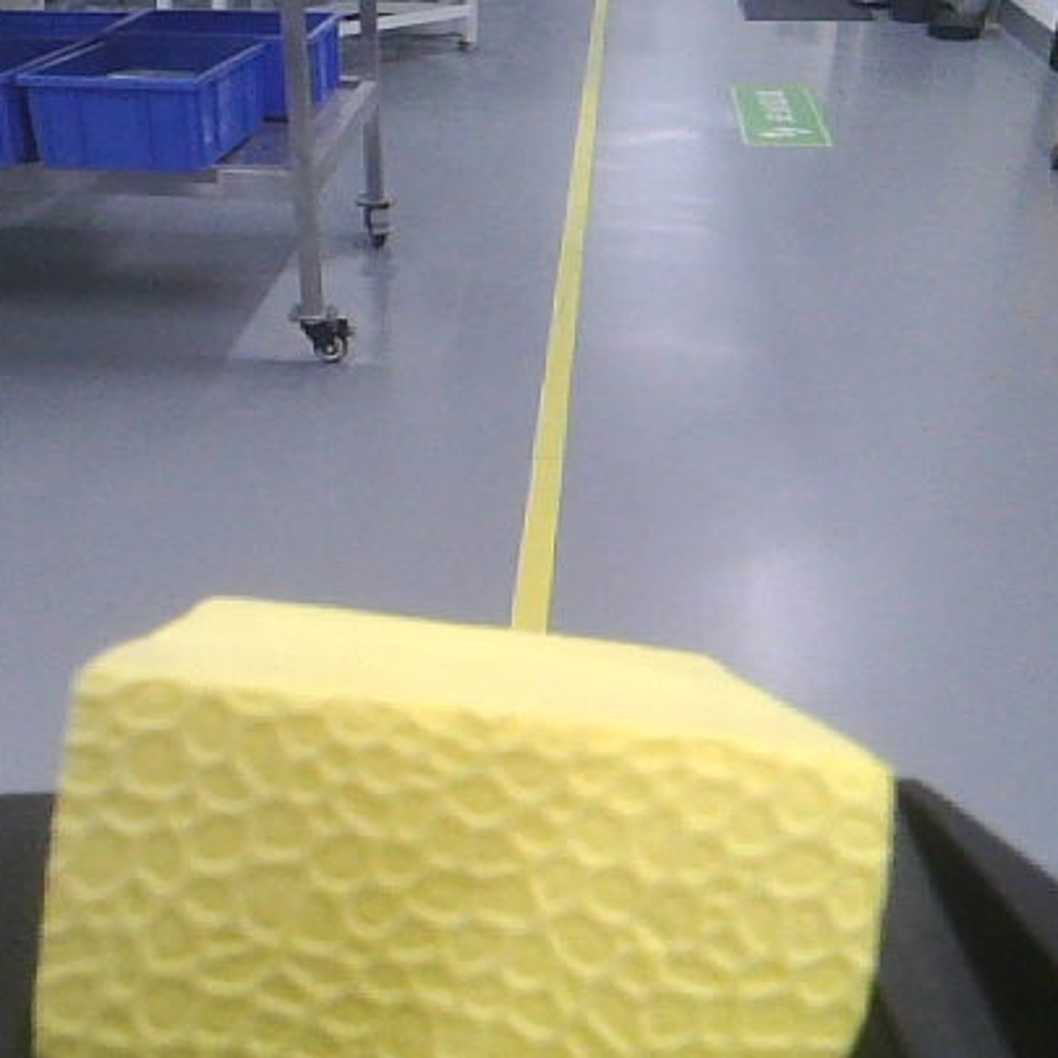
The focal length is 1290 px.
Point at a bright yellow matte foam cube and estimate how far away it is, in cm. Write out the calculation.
Location: (427, 905)
Edge pixels: (48, 896), (881, 896)
Apparent size = 881 - 48 = 833 px
True size ≈ 5.1 cm
Depth = focal length * true size / apparent size = 1290 * 5.1 / 833 = 7.9 cm
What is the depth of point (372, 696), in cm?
7.5
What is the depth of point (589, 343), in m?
2.728
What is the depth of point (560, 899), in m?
0.077
